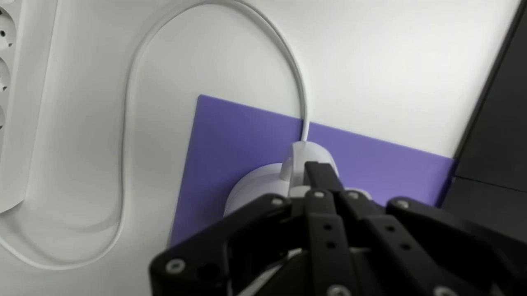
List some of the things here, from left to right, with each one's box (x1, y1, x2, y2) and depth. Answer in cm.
white power strip: [0, 0, 57, 213]; 27.9 cm
purple square mat: [170, 95, 453, 245]; 33.9 cm

